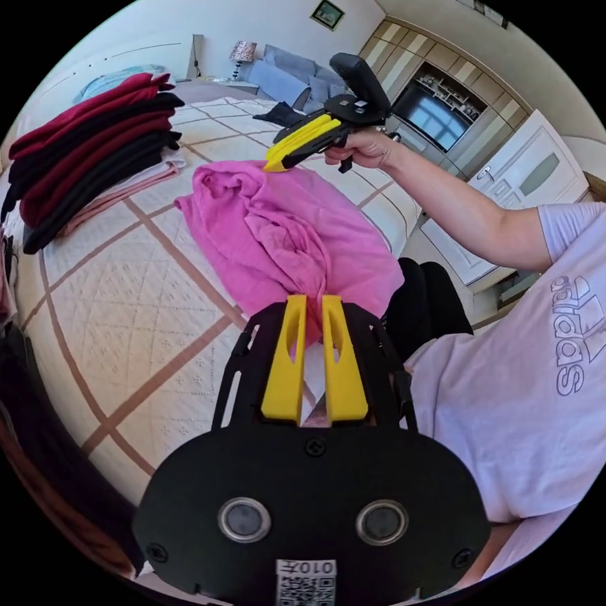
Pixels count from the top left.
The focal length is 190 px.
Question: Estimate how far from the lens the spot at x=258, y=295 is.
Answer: 19.5 cm.

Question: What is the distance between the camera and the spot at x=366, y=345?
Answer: 8.6 cm.

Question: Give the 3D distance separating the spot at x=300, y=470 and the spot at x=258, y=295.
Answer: 16.9 cm.

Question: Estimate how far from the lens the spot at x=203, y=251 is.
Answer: 20.7 cm.

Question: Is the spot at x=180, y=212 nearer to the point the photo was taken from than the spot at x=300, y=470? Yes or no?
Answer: No.

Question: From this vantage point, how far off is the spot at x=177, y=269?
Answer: 19.1 cm.

